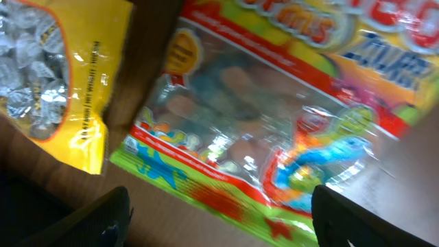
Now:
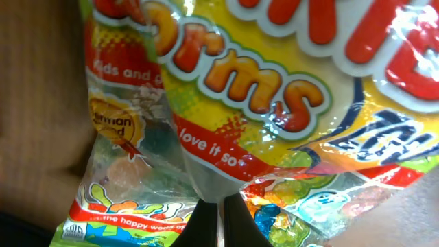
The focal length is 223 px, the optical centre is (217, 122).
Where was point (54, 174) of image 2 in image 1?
[112, 175]
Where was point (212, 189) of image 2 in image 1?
moved
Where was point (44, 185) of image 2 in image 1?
[103, 184]
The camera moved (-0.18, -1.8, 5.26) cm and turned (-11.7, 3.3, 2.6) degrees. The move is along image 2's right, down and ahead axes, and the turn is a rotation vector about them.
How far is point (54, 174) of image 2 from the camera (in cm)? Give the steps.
Match in image 1: (112, 175)
Lens distortion: small
Without the rotation = (112, 175) rotated by (11.7, -3.3, -2.6) degrees = (101, 134)
Parallax in x = 101 - 54 = 47 px
Pixels from centre = 101 - 217 = -116 px
Depth = (focal length * move right - pixels from centre * move ahead) / parallax = (223 * (-0.18) - (-116) * 5.26) / 47 = (-40.14 - (-610.16)) / 47 = 570.02 / 47 = 12.1 cm
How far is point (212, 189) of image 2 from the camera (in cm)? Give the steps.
Match in image 1: it moved, so can't triangulate
Depth ~ 7.9 cm
